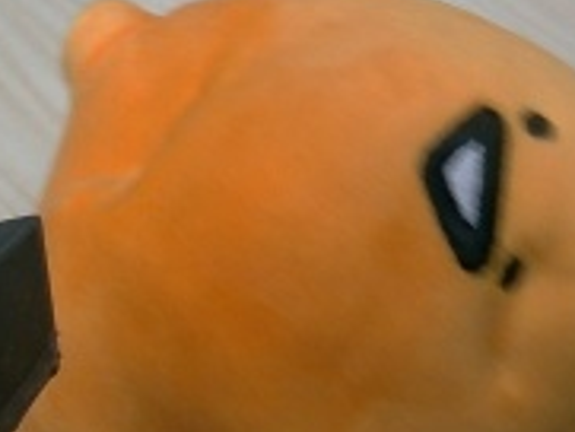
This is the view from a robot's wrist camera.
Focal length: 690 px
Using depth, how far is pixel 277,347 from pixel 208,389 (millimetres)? 15 mm.
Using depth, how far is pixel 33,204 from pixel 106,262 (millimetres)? 135 mm.
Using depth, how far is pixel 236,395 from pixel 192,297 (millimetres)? 19 mm.
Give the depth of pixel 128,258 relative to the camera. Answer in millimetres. 115 mm.
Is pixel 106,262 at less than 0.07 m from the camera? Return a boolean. False
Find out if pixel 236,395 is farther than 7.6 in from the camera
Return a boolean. False
